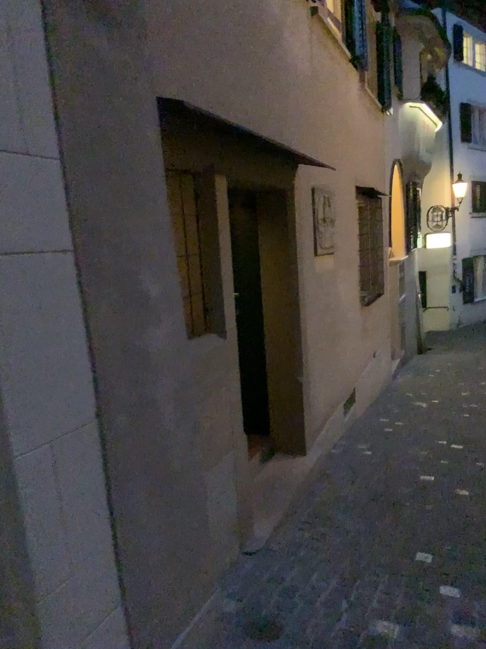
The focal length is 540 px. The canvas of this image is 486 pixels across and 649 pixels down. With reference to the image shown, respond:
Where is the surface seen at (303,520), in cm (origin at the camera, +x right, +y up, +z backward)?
(40, -130, -348)

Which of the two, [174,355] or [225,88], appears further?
[225,88]

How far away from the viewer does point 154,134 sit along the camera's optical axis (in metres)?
1.60

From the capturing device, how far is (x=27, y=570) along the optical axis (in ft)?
3.60

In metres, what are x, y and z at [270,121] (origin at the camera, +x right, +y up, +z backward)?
(0.20, 1.34, -3.69)

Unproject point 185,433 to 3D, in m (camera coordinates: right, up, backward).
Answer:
(-0.18, -0.36, -1.68)

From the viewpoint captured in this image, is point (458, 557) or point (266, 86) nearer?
point (458, 557)

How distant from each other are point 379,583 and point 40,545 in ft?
7.00

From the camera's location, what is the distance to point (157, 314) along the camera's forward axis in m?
1.53

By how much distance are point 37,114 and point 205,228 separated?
1680 mm

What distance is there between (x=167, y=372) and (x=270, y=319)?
8.94ft

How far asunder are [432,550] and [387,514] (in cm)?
51

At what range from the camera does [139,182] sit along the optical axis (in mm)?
1496

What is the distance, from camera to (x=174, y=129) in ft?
7.97

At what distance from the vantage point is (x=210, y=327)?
2.85 metres

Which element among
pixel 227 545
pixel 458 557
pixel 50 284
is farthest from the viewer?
pixel 458 557

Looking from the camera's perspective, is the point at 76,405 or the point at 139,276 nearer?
the point at 76,405

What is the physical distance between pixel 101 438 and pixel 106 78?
0.91 m

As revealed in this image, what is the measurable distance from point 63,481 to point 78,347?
0.30 meters

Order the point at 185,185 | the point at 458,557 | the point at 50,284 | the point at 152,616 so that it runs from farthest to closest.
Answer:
the point at 458,557
the point at 185,185
the point at 152,616
the point at 50,284

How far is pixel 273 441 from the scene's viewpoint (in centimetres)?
438

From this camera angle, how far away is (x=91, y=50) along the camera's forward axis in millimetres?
1333

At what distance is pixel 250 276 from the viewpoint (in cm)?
434
